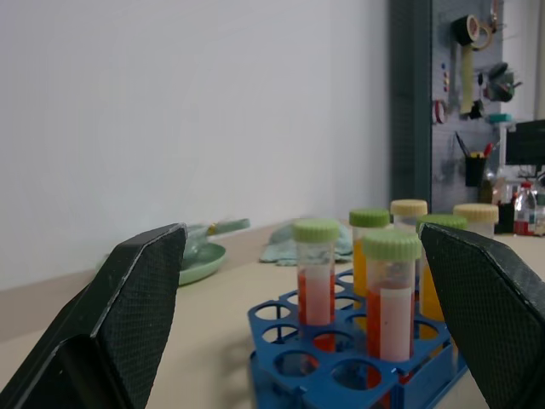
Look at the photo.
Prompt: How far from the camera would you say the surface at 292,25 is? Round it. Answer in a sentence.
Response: It's about 88 cm away.

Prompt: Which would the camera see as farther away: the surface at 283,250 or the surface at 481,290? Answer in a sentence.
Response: The surface at 283,250 is the farther one.

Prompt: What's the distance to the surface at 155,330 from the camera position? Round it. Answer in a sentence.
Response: The surface at 155,330 sits about 8 cm away.

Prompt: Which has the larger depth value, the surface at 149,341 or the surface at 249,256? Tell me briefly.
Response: The surface at 249,256, by depth.

